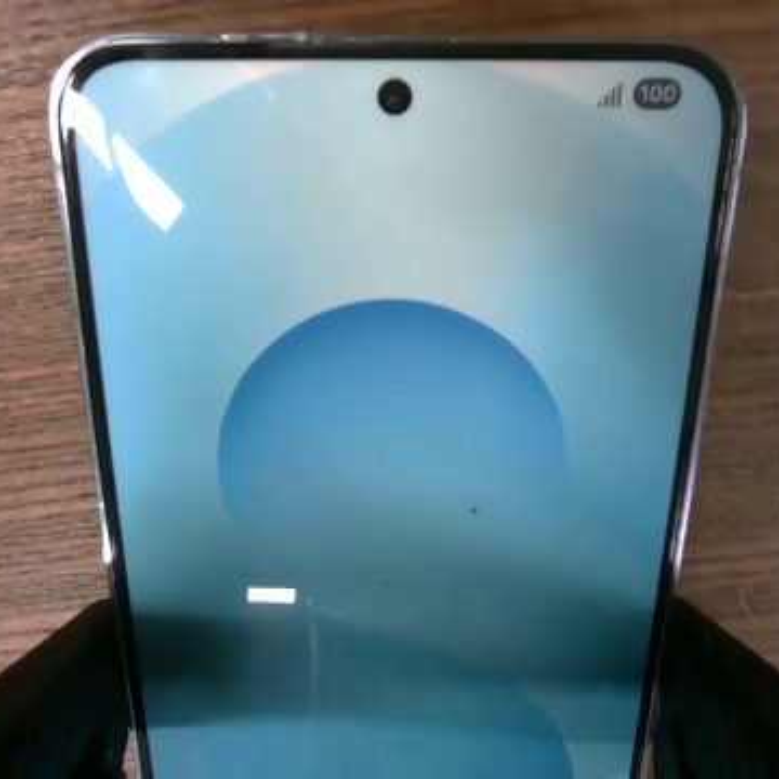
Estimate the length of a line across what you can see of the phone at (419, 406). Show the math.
True span: about 6.7 cm
Opposite edges: (89, 406), (700, 406)
Apparent span = 700 - 89 = 611 px
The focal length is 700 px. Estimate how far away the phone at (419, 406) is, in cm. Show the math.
Depth = focal length * true span / apparent span = 700 * 6.7 / 611 = 7.7 cm
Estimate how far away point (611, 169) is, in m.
0.069
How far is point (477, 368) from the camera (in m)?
0.075
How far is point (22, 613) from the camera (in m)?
0.100
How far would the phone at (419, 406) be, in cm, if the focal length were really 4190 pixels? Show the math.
Depth = focal length * true span / apparent span = 4190 * 6.7 / 611 = 45.9 cm
